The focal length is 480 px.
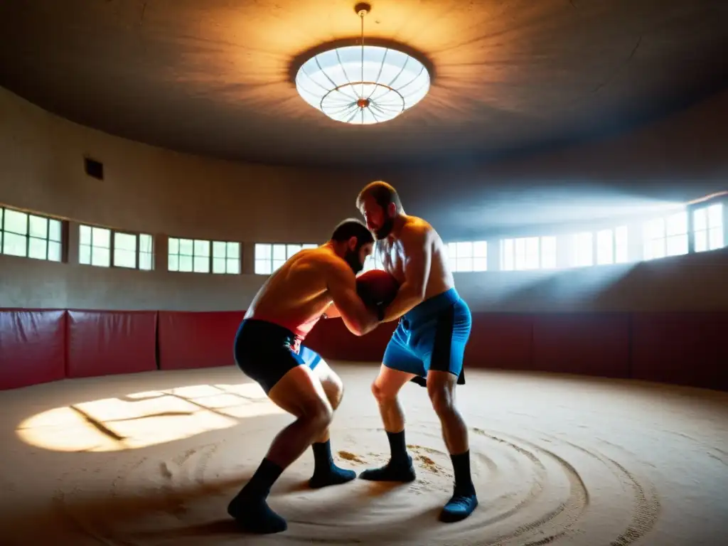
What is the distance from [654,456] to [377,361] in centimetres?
569

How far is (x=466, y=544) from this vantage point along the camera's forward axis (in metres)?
1.77

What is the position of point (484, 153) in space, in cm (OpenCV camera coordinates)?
(199, -198, 793)

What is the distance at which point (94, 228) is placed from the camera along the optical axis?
7309 millimetres

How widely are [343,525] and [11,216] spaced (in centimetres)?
639

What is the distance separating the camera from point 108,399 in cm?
482

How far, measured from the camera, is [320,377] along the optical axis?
245cm

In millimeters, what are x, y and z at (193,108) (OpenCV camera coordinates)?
(-2258, -2173, 6328)

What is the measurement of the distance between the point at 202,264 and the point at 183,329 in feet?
4.88

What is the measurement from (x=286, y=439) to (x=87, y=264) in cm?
639

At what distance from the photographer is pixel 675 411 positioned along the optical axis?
430 cm

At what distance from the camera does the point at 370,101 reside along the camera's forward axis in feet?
15.8

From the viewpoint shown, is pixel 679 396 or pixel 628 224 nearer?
pixel 679 396

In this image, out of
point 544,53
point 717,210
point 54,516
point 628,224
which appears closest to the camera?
point 54,516

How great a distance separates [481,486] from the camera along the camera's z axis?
2383mm

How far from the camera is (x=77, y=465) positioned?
2.74 m

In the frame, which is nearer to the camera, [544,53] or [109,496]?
[109,496]

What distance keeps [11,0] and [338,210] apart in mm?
5565

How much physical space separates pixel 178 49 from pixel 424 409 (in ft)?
14.0

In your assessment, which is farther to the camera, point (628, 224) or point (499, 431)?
point (628, 224)

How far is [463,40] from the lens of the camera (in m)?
4.62

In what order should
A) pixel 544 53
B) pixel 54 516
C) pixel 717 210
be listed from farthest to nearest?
pixel 717 210 > pixel 544 53 > pixel 54 516

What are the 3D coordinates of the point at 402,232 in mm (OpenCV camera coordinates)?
(196, -207, 2422)
